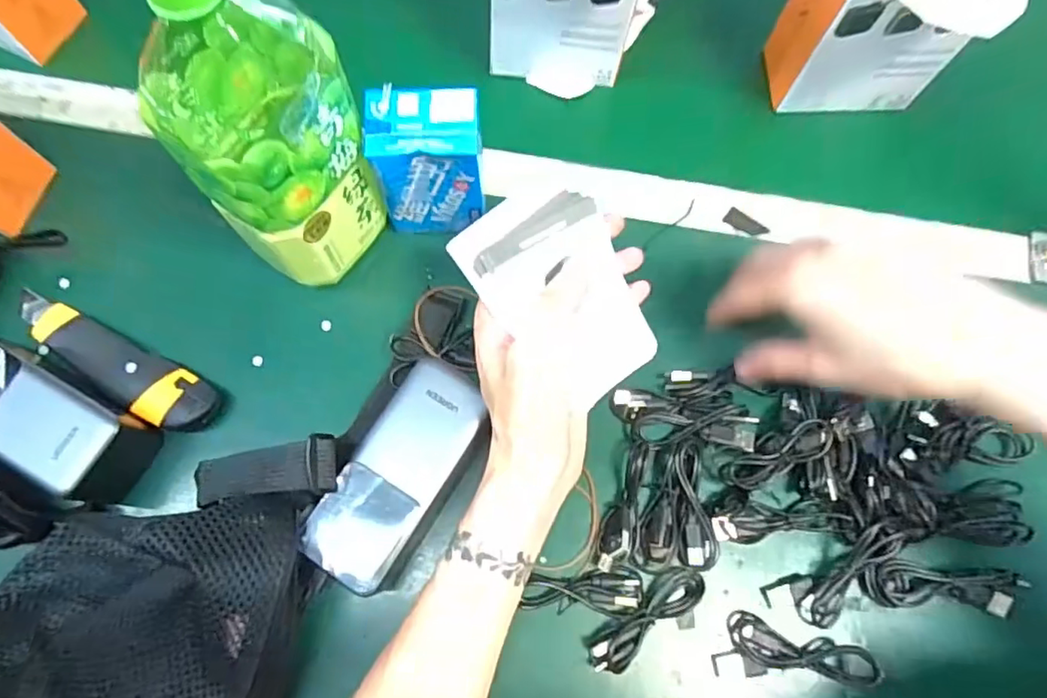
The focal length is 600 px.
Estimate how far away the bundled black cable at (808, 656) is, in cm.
33.4
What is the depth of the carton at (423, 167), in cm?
36.9
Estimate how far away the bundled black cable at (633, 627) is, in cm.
34.0
